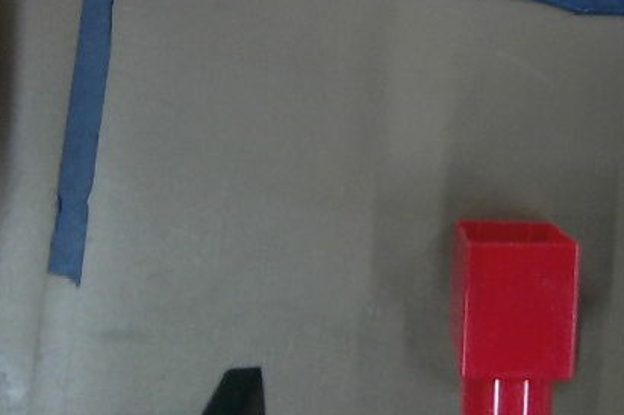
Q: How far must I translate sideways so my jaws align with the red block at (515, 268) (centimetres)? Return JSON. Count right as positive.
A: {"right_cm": 1.4}
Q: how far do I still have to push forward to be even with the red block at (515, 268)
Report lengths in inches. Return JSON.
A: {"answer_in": 1.1}
